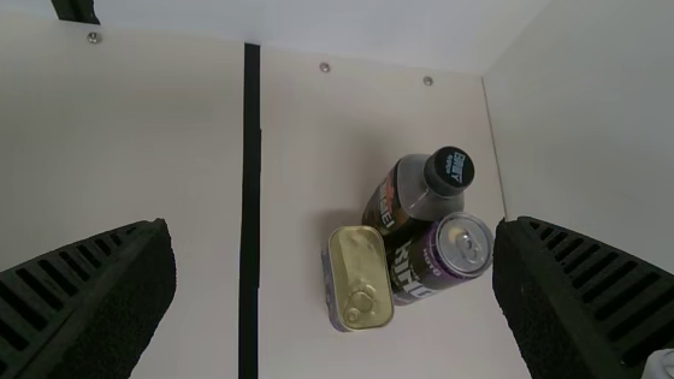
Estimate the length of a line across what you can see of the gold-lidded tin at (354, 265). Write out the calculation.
Physical size ≈ 9.8 cm
Endpoints: (349, 227), (363, 328)
Size in the image = √((363 - 349)² + (328 - 227)²) = 102 px
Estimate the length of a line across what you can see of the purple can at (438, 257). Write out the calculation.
Physical size ≈ 5.0 cm
Endpoints: (427, 229), (450, 285)
Size in the image = √((450 - 427)² + (285 - 229)²) = 61 px
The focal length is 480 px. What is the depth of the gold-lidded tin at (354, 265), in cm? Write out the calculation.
Distance = focal length · physical size / size in the image = 480 · 9.8 / 102 = 46.1 cm
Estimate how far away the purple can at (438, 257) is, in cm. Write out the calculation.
Distance = focal length · physical size / size in the image = 480 · 5.0 / 61 = 39.3 cm
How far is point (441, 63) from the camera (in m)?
0.627
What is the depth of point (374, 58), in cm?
60.9
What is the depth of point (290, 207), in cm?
50.8
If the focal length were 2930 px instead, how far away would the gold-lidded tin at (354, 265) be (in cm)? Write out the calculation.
Distance = focal length · physical size / size in the image = 2930 · 9.8 / 102 = 281.5 cm
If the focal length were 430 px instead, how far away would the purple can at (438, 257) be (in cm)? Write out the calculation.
Distance = focal length · physical size / size in the image = 430 · 5.0 / 61 = 35.2 cm
